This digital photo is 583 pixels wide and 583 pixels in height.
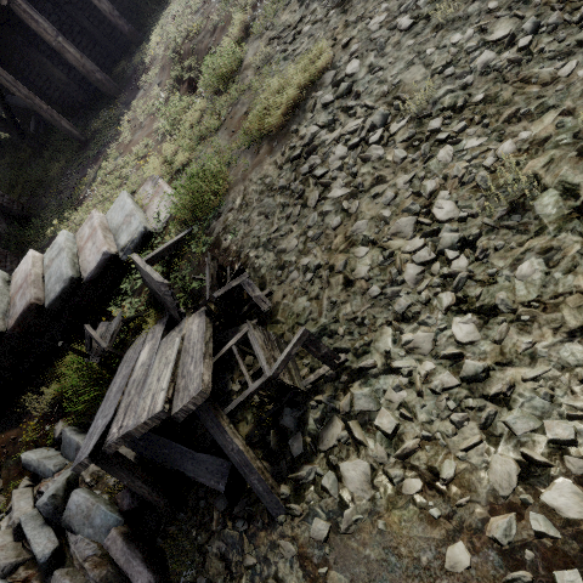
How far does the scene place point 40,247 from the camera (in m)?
11.4

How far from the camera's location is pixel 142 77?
14463 mm

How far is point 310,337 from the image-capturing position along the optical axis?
316 cm

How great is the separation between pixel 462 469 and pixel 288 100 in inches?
201

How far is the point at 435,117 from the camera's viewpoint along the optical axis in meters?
4.03

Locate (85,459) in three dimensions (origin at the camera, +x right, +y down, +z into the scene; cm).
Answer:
(-179, 146, 321)

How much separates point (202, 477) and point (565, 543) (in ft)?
8.98

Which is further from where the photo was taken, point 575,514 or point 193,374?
point 193,374

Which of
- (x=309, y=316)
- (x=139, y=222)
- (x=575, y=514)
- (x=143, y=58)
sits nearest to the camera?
(x=575, y=514)

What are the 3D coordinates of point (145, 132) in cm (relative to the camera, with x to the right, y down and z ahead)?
(-448, -476, 1220)

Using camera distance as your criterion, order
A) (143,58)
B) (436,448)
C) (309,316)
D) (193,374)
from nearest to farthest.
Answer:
1. (436,448)
2. (193,374)
3. (309,316)
4. (143,58)

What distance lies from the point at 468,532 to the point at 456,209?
2423 millimetres

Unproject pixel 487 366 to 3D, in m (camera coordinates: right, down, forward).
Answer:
(1.30, 0.51, 2.58)

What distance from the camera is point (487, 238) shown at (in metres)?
3.07

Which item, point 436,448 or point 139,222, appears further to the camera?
point 139,222

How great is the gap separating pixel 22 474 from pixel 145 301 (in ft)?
11.0

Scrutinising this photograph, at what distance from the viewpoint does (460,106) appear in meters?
3.85

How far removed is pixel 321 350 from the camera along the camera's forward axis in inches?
127

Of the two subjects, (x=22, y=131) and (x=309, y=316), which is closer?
(x=309, y=316)

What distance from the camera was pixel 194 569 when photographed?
130 inches

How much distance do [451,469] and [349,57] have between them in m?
5.29

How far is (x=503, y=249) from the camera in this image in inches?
116

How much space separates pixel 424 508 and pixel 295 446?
1.13 meters
